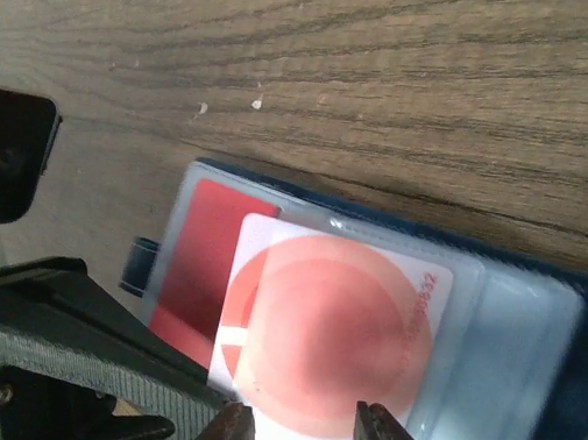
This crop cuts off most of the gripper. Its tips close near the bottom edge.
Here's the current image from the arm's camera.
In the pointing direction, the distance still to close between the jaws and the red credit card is 7.0 centimeters.
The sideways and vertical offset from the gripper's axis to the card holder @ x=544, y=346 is 5.3 centimeters right and 1.4 centimeters up.
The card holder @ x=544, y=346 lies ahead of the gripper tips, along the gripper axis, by 1.2 centimeters.
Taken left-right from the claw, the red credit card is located 4.2 centimeters left.
